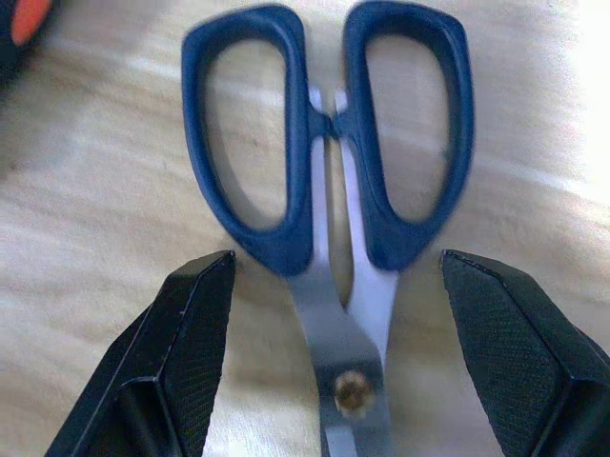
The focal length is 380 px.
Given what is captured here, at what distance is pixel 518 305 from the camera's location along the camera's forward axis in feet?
0.232

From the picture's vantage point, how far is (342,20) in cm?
11.6

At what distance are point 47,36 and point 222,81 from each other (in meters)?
0.059

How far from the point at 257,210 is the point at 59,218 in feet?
0.196

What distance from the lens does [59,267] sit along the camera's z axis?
0.358ft

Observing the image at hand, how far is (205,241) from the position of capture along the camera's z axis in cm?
11.0

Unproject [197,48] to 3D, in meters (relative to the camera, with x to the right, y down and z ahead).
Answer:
(-0.032, -0.055, 0.111)

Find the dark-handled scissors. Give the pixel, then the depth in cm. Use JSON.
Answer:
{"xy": [328, 205], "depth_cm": 10.7}

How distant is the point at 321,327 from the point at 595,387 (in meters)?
0.057

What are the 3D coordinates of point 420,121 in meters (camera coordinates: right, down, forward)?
(0.035, -0.033, 0.112)

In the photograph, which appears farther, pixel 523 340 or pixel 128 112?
pixel 128 112

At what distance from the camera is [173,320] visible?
2.65 inches

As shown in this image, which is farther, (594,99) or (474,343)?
(594,99)

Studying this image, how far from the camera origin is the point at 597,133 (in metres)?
0.114

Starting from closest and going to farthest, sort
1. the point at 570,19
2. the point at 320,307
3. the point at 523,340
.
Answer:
1. the point at 523,340
2. the point at 320,307
3. the point at 570,19

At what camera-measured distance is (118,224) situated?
0.364ft

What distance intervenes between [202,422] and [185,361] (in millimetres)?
16

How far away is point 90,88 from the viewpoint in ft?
0.384
